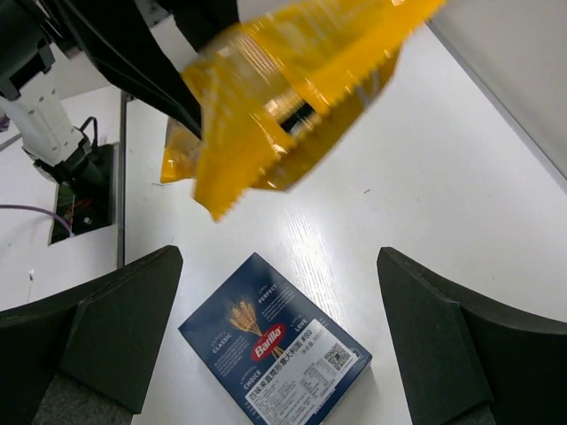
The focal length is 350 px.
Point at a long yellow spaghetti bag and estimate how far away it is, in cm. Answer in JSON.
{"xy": [280, 84], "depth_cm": 9.8}
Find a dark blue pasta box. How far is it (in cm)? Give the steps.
Position in the image: (284, 360)
Edge pixels: (210, 297), (333, 407)
Apparent span = √((333 - 210)² + (407 - 297)²) = 165 px
Actual span ≈ 19.5 cm
Depth = focal length · actual span / apparent span = 350 · 19.5 / 165 = 41.4 cm
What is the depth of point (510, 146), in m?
0.586
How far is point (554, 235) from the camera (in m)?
0.500
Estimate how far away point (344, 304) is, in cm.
49.1
